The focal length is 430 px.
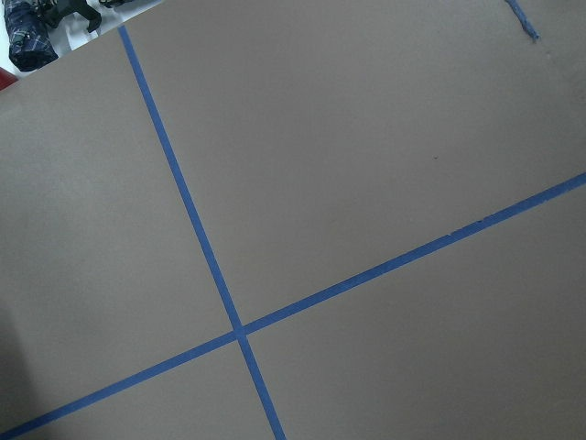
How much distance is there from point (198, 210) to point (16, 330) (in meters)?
0.254

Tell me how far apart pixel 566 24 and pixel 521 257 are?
244 millimetres

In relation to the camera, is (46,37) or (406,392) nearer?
(406,392)

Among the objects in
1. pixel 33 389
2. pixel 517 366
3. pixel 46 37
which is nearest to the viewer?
pixel 517 366

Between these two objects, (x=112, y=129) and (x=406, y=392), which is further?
(x=112, y=129)

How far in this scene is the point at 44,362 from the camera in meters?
0.475

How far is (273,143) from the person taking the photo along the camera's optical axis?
46.7 cm

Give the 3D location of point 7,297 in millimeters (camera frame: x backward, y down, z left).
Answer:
(-495, 87, 334)

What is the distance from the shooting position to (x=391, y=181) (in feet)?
1.440

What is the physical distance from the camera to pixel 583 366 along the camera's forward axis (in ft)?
1.264

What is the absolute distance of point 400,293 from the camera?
1.384ft

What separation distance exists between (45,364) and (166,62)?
0.371 meters

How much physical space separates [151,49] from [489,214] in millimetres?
424

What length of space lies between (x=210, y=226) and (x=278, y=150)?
112 millimetres

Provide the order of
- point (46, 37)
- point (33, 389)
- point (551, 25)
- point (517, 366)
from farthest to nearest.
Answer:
point (46, 37) > point (33, 389) > point (551, 25) > point (517, 366)

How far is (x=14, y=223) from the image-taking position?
508 mm

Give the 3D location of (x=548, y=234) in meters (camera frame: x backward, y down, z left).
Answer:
(-0.406, 0.011, -0.243)

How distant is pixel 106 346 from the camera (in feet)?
1.528

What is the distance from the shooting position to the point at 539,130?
0.421 m

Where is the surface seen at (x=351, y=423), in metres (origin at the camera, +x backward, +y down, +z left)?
(-0.413, 0.194, -0.056)

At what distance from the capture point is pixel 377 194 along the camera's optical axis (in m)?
0.439

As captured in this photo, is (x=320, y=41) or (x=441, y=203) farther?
(x=320, y=41)
